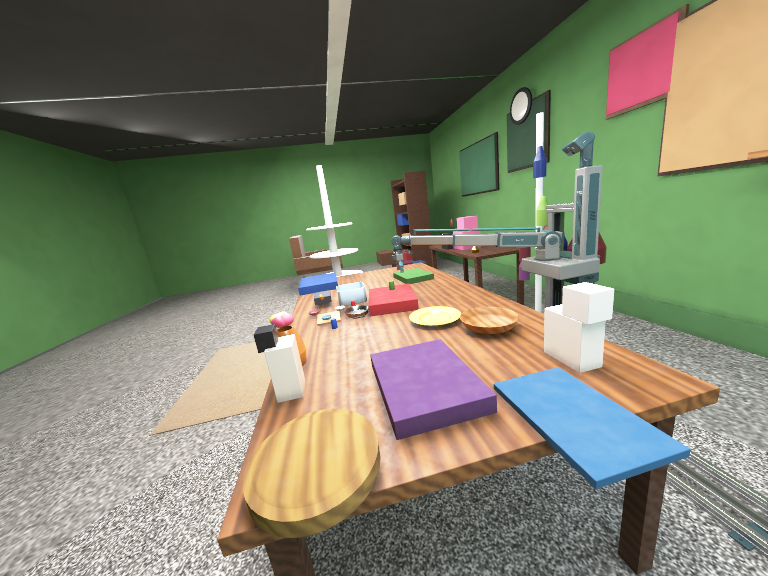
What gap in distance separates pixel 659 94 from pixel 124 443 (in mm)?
5077

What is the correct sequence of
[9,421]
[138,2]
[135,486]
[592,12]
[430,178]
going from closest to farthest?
[135,486], [138,2], [9,421], [592,12], [430,178]

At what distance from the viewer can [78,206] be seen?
547.3cm

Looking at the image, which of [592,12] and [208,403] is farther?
[592,12]

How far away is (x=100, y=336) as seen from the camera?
188.04 inches

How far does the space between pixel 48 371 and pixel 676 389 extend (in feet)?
19.190

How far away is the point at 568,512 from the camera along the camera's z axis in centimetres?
124.8

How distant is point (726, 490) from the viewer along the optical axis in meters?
1.251

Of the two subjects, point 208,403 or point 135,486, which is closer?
point 135,486

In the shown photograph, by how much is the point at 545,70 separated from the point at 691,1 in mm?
1502

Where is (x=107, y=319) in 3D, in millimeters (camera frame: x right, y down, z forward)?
(-5542, 631, 5675)

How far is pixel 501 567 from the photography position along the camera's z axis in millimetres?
1093

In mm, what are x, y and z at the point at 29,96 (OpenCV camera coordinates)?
(-4058, -2192, 3242)

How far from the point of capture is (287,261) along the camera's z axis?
7978mm

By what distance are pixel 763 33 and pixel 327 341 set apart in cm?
334.6

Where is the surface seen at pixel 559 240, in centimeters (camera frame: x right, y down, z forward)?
(109.5, -29.6, 176.7)

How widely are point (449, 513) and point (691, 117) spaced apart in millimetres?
3317

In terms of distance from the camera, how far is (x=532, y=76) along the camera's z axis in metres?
3.731

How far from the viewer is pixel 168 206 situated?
710.1 cm

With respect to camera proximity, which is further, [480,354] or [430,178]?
[430,178]

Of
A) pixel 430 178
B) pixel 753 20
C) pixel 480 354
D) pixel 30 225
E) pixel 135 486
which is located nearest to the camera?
pixel 480 354

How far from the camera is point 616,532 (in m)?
1.154

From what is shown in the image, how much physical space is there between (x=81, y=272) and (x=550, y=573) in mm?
7672
